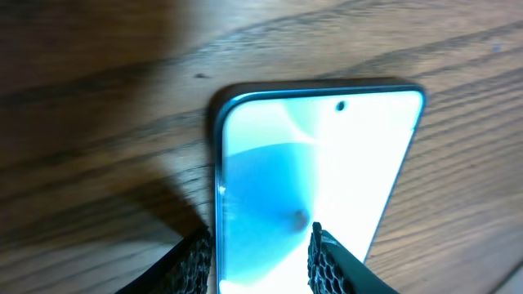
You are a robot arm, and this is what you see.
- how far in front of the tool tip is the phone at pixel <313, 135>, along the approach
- Approximately 8 mm
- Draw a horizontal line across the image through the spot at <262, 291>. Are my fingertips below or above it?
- Above
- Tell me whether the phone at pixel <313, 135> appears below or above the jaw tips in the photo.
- Above
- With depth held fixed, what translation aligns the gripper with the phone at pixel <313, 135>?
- Right: 17 mm and up: 38 mm
